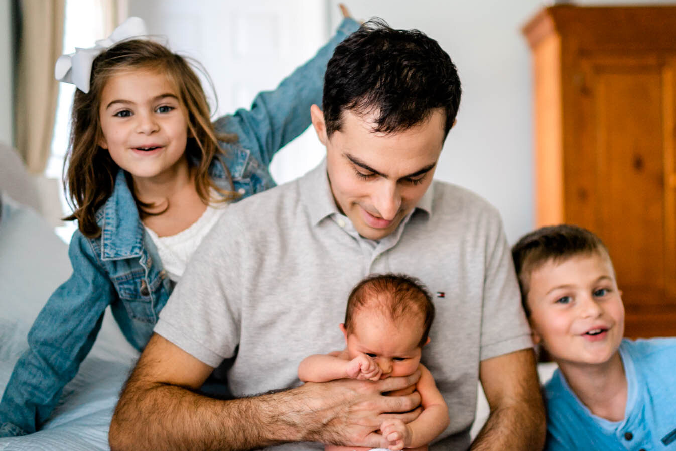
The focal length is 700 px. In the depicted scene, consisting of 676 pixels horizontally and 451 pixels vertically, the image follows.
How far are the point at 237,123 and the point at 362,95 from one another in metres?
0.70

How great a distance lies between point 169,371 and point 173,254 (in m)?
0.39

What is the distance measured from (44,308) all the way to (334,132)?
28.4 inches

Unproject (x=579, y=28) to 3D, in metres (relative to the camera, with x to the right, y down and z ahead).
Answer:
(1.27, -1.03, 3.56)

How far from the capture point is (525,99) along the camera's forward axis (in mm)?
4226

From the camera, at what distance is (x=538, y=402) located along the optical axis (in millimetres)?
1335

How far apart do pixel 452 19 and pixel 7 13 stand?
2455 mm

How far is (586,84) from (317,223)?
2.72m

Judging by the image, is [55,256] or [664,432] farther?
[55,256]

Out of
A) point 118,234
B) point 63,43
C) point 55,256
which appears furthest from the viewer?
point 63,43

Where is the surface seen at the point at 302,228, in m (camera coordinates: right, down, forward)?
(-0.07, 0.01, 1.36)

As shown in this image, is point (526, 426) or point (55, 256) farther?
point (55, 256)

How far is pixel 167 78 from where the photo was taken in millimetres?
1639

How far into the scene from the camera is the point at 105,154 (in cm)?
170

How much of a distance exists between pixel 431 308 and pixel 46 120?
7.51ft

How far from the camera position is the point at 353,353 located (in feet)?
4.07

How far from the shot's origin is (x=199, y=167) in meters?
1.68

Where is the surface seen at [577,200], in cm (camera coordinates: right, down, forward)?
(128, -14, 365)

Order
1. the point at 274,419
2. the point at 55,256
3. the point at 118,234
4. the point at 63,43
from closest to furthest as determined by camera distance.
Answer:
the point at 274,419
the point at 118,234
the point at 55,256
the point at 63,43

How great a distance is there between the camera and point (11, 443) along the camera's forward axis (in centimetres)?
122

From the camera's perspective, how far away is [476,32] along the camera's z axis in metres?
4.22

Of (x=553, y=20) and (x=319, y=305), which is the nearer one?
(x=319, y=305)

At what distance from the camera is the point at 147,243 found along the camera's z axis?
1.59 m
